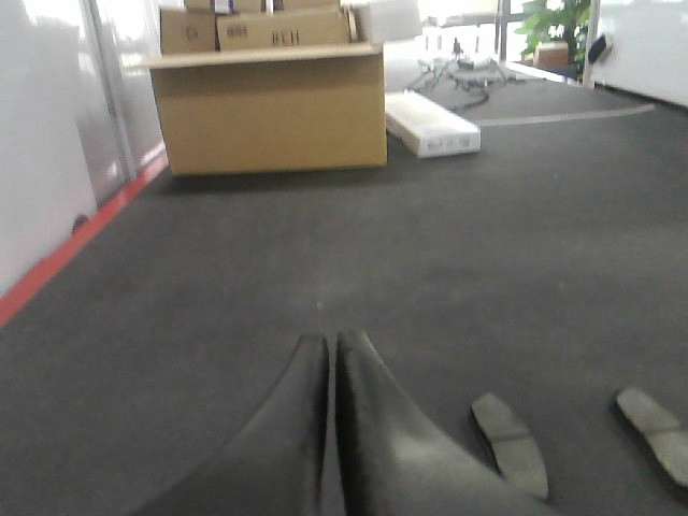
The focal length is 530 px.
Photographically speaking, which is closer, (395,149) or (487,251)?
(487,251)

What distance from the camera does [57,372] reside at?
540mm

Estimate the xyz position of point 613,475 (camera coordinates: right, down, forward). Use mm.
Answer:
(200, 171, 378)

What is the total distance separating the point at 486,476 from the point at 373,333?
0.492 metres

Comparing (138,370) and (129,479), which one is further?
(138,370)

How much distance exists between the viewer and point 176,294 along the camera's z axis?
2.200 feet

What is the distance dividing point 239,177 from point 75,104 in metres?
0.336

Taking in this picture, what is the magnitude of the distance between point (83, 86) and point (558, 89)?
1478 millimetres

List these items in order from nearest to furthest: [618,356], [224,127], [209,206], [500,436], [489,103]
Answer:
[500,436], [618,356], [209,206], [224,127], [489,103]

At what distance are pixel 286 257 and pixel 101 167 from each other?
56.0 cm

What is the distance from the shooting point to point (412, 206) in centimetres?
89.6

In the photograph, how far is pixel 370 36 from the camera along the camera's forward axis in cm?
98.6

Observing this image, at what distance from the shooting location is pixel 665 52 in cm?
146.4

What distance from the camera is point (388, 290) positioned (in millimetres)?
638

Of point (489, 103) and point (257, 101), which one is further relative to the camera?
point (489, 103)

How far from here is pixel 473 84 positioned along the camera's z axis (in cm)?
209.8

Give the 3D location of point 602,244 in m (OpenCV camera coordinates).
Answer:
(0.361, 0.013, 0.711)

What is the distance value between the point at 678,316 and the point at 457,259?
250mm

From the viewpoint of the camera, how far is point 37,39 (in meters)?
0.897

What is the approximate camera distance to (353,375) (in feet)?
0.336

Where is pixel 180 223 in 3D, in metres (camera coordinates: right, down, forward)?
(-0.261, -0.020, 0.907)

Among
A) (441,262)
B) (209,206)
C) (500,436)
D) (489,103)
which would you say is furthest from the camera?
(489,103)

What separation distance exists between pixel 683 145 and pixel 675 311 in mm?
708
